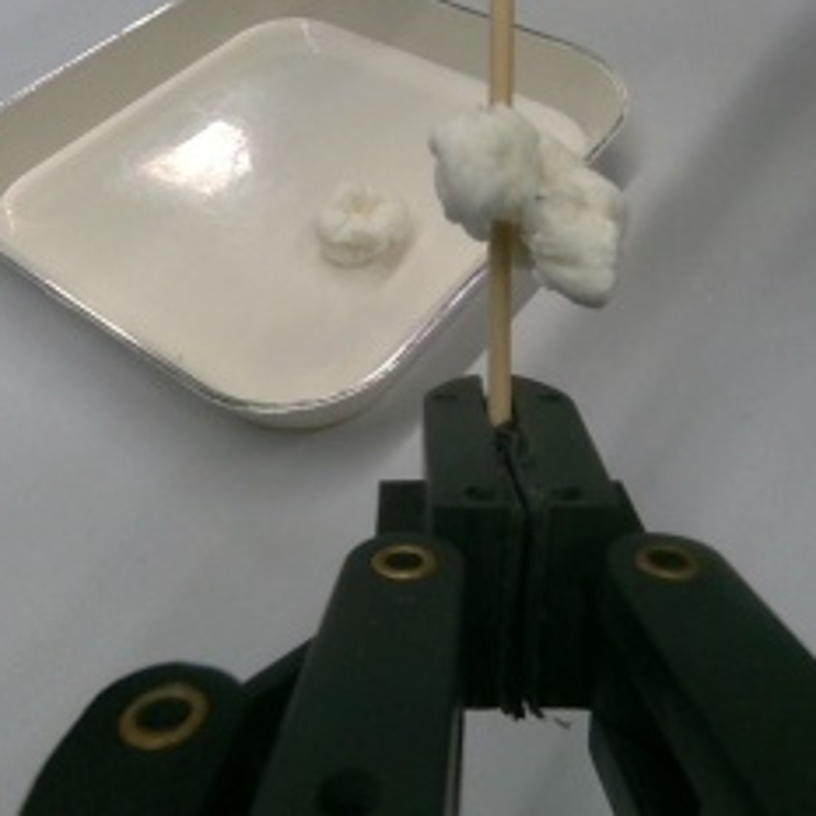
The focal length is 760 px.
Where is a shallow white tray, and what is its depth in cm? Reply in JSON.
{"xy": [148, 176], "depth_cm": 22.1}
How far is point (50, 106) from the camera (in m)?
0.224
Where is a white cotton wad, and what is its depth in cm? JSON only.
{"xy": [365, 222], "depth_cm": 18.9}
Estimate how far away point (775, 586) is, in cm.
14.6
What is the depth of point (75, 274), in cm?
20.0
